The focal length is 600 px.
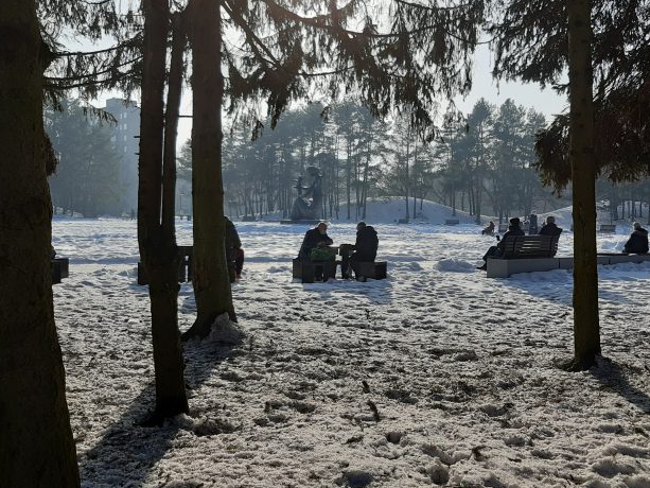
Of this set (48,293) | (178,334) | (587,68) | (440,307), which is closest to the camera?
(48,293)

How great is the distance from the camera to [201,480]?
11.4 ft

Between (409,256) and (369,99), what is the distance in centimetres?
1381

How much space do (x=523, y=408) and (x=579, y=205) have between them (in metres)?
2.16

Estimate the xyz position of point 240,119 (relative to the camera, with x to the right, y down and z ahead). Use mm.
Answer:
(-1340, -2012, 9828)

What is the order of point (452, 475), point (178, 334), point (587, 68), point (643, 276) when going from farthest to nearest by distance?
point (643, 276), point (587, 68), point (178, 334), point (452, 475)

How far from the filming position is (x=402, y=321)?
8.41 meters

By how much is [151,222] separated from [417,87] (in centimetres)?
465

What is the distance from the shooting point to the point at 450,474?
3465mm

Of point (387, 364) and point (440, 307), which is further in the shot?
point (440, 307)

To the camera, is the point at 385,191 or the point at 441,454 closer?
the point at 441,454

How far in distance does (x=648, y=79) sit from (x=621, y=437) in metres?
4.71

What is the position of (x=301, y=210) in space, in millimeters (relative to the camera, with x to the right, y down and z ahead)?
(-1927, -2956, 53174)

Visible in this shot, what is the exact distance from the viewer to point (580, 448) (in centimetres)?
377

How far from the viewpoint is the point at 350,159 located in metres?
76.5

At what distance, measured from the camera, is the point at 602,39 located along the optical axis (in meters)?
7.45

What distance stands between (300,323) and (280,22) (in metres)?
4.08

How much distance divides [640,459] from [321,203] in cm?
5682

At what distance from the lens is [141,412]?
4741 mm

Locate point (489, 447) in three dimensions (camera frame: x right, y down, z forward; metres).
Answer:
(1.07, 1.32, 3.85)

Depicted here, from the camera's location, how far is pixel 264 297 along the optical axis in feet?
35.5

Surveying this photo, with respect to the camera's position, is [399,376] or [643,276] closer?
[399,376]

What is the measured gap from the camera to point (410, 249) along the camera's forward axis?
25.1 meters
